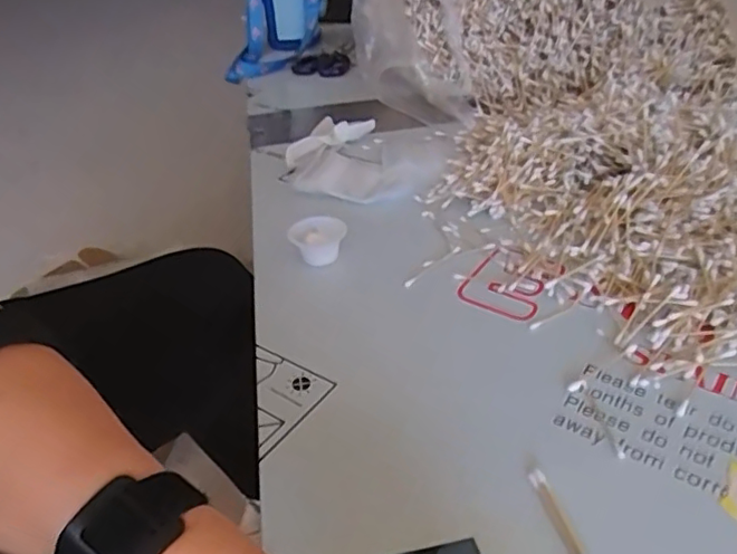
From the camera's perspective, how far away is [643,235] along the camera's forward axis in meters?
0.57

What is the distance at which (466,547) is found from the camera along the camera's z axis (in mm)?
375

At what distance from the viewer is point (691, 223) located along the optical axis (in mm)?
586

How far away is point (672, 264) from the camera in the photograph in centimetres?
54.1

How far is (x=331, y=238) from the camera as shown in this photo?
1.966 ft

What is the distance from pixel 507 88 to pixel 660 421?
506 millimetres

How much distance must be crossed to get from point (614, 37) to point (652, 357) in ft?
1.69

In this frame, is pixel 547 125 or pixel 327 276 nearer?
pixel 327 276

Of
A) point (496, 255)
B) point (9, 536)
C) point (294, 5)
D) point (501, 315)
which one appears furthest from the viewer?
point (294, 5)

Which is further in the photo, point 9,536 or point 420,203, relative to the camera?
point 420,203

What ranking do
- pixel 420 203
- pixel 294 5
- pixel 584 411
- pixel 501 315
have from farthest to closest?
pixel 294 5 → pixel 420 203 → pixel 501 315 → pixel 584 411

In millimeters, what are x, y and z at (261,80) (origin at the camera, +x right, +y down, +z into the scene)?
(-175, -322, 1057)

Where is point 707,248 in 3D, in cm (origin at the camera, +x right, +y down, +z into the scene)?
(28.8, -2.4, 54.7)

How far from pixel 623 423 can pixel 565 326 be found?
0.10 m

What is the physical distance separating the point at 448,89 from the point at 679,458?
0.52m

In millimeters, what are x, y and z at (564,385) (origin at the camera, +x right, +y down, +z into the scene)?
(140, 78, 461)

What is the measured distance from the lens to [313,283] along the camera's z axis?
596 mm

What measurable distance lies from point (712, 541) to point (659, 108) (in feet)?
1.47

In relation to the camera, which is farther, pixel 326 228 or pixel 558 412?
pixel 326 228

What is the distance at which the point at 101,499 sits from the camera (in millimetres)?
253

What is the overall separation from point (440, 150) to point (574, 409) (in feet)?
1.35

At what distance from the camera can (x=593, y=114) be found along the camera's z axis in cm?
67.4

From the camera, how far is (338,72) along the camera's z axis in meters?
1.03
